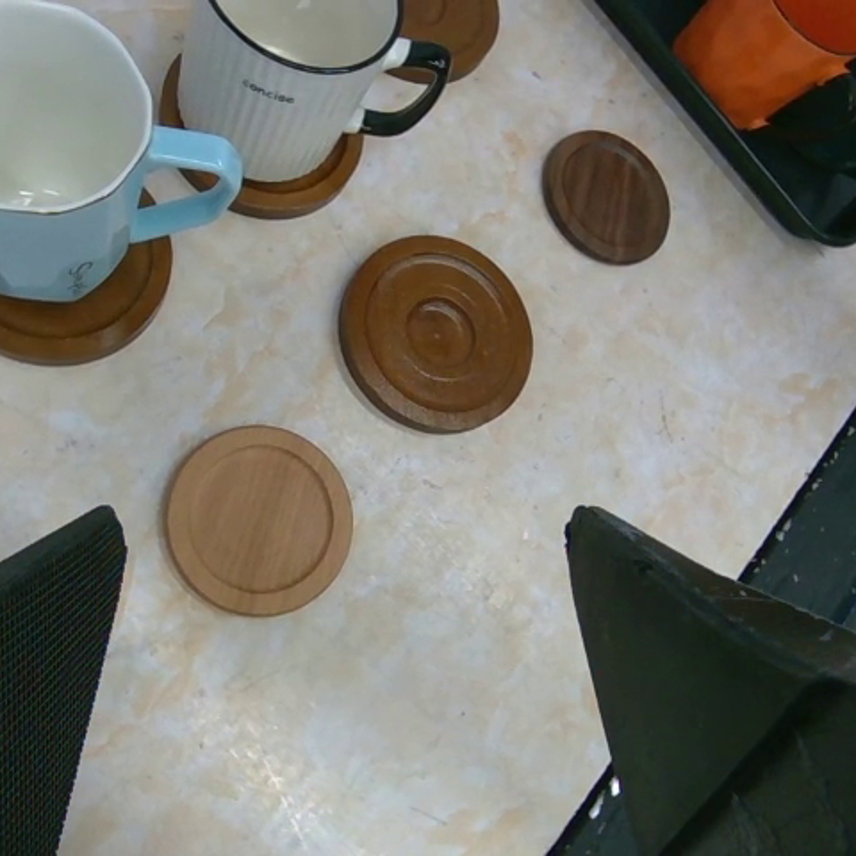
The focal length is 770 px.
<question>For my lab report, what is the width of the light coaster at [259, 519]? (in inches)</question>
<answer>approximately 3.5 in</answer>
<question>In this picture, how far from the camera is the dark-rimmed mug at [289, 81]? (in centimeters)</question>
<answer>approximately 31.7 cm</answer>
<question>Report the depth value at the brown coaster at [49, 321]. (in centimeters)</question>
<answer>approximately 35.1 cm</answer>
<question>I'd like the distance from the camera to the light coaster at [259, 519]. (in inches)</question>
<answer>approximately 14.3 in</answer>
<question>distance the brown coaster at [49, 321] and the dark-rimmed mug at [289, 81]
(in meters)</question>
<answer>approximately 0.151 m</answer>
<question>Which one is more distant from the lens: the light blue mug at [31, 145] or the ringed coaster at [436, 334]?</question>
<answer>the ringed coaster</answer>
